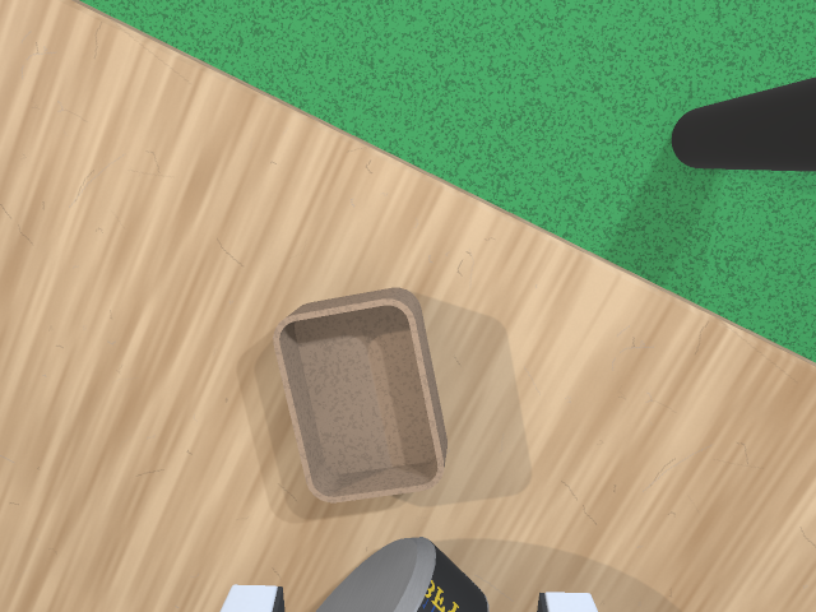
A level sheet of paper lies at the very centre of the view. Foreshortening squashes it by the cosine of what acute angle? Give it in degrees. 13
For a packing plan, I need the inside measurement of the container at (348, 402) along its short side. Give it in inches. 1.8
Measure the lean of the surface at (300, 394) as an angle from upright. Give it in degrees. 0
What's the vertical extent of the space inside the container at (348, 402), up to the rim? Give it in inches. 0.8
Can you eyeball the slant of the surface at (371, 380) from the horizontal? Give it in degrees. 0
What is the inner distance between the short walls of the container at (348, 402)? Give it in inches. 2.6
